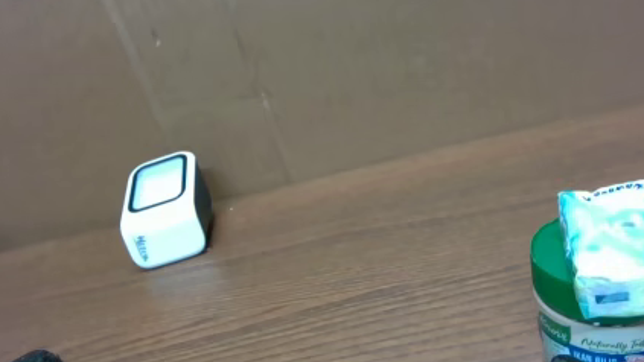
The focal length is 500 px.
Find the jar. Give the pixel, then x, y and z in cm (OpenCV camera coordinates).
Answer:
[600,329], at (12.3, 6.5, 21.8)

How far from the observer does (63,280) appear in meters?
0.599

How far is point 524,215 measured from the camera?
433mm

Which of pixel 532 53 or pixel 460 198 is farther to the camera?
pixel 532 53

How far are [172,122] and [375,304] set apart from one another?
0.389 m

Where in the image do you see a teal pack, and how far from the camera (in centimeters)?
(638, 245), 20.4 centimeters

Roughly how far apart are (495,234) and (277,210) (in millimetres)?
262

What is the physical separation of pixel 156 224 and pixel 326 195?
0.646ft

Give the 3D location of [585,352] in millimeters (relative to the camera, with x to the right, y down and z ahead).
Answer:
(122, 80, 230)

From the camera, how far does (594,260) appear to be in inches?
8.03

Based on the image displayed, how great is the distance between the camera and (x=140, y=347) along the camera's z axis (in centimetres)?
42.6

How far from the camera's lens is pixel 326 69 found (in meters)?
0.586

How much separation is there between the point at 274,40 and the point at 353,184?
0.193 metres

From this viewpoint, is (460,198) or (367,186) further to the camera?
(367,186)

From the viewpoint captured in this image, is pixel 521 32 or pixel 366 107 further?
pixel 366 107

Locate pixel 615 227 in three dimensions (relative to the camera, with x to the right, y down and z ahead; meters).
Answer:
(0.127, 0.020, 0.216)

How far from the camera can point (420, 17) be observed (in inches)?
21.55

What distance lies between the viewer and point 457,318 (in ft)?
1.142

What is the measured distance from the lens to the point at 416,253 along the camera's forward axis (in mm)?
431
